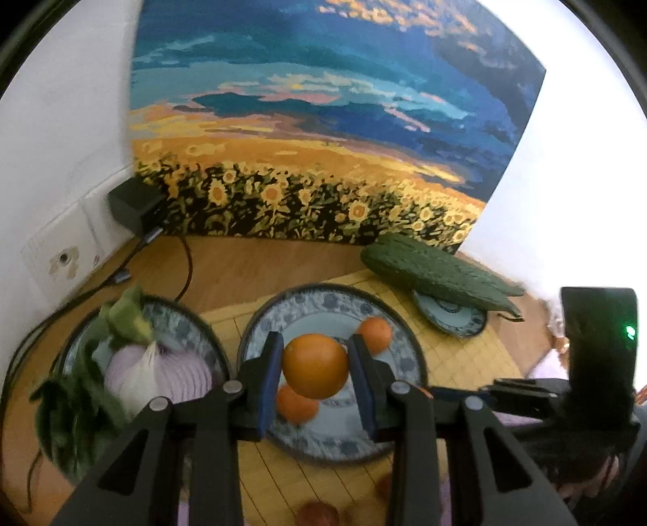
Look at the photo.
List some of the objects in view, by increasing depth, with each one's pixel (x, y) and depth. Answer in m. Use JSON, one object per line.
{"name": "purple onion", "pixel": [182, 375], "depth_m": 0.136}
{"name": "blue patterned plate", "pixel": [336, 434], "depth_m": 0.172}
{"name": "black power adapter", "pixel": [140, 207], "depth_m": 0.193}
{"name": "green cucumber", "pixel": [401, 264], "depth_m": 0.260}
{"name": "green cucumber", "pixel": [436, 255], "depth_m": 0.288}
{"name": "blue patterned plate", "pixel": [453, 319], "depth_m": 0.289}

